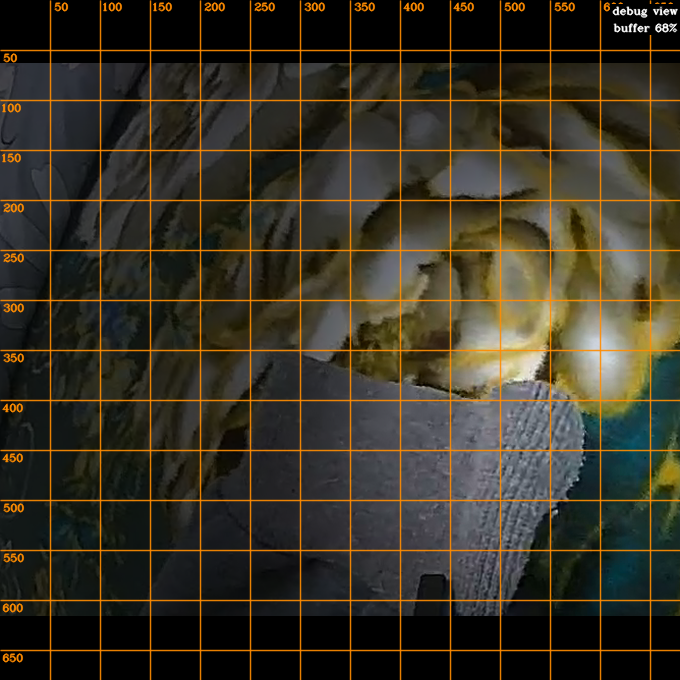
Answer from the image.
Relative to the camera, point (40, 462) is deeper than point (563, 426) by 0.22 meters.
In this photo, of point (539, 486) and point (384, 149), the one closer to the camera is point (539, 486).
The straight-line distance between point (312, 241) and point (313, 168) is 0.04 meters.
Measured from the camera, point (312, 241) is 0.23 meters away.
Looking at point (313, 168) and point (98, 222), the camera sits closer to point (313, 168).
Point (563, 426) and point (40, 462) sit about 0.32 meters from each other.
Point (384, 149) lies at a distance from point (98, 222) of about 0.25 meters.
